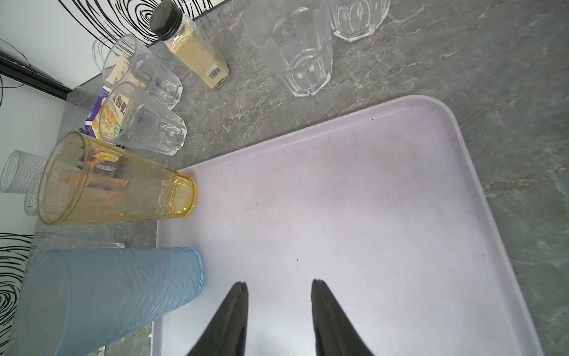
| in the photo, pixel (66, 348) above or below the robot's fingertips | below |
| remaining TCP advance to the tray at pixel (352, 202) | 11.1 centimetres |
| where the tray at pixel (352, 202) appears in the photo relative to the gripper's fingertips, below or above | above |
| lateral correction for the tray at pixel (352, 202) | right |
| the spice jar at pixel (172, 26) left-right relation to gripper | left |
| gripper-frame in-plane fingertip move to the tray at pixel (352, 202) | right: 8.0 centimetres, down: 2.8 centimetres |
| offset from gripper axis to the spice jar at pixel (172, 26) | left: 12.3 centimetres, up: 13.0 centimetres |
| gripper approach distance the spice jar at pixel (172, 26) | 23.0 centimetres |
